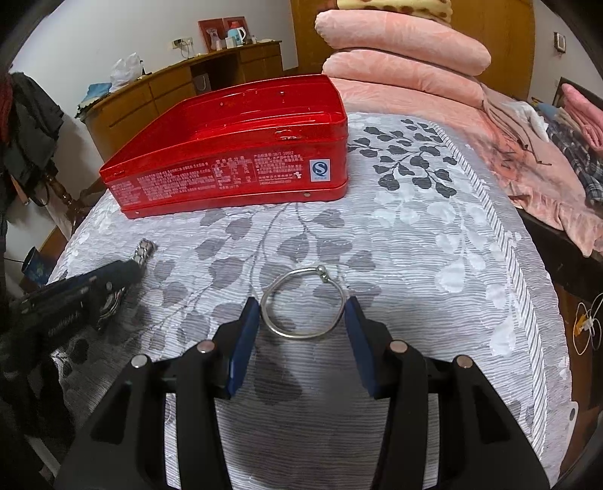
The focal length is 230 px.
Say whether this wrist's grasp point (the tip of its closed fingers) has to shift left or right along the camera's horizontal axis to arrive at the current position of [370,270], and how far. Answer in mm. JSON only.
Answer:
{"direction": "right", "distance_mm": 43}

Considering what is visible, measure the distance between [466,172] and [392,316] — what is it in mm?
203

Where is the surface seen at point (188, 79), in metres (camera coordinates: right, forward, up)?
(-0.850, 1.232, 1.254)

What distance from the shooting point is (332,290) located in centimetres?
13.8

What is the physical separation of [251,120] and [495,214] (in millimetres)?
365

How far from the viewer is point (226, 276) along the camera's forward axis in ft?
0.500

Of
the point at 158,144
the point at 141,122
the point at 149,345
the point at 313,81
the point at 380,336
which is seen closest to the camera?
the point at 380,336

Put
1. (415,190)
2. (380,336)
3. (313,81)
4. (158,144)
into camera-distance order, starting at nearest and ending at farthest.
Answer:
(380,336), (415,190), (158,144), (313,81)

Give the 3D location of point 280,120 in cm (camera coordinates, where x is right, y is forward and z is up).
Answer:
(-3.5, 32.4, 19.9)

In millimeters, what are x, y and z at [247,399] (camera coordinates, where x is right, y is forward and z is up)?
(-29, 101, -81)

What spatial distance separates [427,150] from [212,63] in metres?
2.162

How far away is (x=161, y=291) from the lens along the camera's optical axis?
0.148 m

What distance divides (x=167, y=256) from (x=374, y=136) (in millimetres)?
269

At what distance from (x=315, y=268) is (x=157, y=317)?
11.6 centimetres

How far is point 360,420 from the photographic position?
90 mm

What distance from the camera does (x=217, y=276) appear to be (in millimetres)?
153

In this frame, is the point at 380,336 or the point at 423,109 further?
the point at 423,109

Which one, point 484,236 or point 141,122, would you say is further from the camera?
point 141,122

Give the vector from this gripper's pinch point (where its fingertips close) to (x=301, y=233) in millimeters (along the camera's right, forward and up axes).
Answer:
(-2, 41, 47)

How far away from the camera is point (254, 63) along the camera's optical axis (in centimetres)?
172.7

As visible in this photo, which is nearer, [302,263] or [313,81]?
[302,263]

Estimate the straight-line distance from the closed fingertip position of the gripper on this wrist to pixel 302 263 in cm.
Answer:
3.5

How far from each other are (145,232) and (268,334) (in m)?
0.166

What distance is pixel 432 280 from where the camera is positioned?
13.4cm

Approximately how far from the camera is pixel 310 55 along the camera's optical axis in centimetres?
279.0

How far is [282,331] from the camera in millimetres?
123

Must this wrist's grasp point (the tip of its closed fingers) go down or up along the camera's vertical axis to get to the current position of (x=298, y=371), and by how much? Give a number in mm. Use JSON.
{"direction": "down", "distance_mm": 29}
